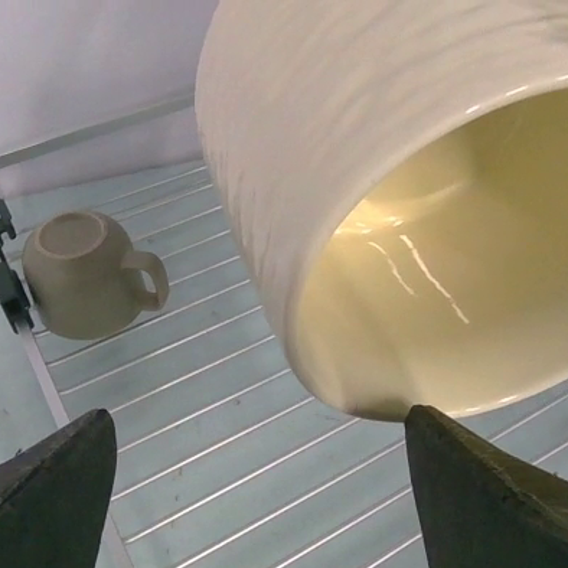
Q1. Imagine walking toward the camera from a point far beyond both objects along its line of sight. Which would you reach first, the cream mug at pixel (475,150) or the beige cup at pixel (84,265)?
(A) the beige cup
(B) the cream mug
A1. (A)

Q2. For a time-of-flight sensor at the lens, would the beige cup at pixel (84,265) or the cream mug at pixel (475,150) return its echo later? Select the beige cup at pixel (84,265) or the cream mug at pixel (475,150).
(A) the beige cup
(B) the cream mug
A2. (A)

Q3. If crop_x is updated from the cream mug at pixel (475,150)'s center x to the beige cup at pixel (84,265)'s center x, does the crop move toward the left or right?
(A) right
(B) left
A3. (B)

Q4. Which direction, right or left as seen in the image, should the cream mug at pixel (475,150) be nudged to get it farther from the beige cup at pixel (84,265)?
(A) left
(B) right
A4. (B)

